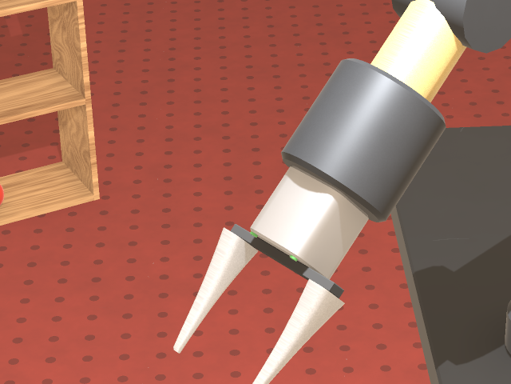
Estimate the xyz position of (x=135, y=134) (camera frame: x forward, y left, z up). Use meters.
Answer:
(2.914, 0.240, 0.114)

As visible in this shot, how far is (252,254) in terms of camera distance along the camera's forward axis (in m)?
0.878

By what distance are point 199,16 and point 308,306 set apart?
268.3 cm

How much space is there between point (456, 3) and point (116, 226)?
1806 millimetres

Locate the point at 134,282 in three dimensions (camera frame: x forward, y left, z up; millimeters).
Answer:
(2432, 201, -151)

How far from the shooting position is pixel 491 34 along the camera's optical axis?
85.4 cm

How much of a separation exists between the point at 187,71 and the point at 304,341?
238.3cm

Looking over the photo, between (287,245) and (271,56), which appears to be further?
(271,56)

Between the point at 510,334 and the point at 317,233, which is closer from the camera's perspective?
the point at 317,233

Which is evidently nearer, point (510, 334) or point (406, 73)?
point (406, 73)

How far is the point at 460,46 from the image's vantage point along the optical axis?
85.3cm

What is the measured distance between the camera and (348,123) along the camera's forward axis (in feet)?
2.711

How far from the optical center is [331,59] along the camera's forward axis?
321.5 cm

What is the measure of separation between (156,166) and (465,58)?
806mm

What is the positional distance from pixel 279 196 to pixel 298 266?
0.139ft

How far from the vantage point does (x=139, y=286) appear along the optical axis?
2.423 m

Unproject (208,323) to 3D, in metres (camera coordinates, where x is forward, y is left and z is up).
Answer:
(2.320, 0.074, -0.208)

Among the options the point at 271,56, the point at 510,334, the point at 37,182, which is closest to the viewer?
the point at 510,334

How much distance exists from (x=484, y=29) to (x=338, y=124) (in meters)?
0.104

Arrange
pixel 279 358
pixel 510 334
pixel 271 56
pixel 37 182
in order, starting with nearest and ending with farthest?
1. pixel 279 358
2. pixel 510 334
3. pixel 37 182
4. pixel 271 56

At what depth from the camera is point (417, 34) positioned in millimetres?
846

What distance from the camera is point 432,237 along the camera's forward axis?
1216 millimetres

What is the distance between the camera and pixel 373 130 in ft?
2.703
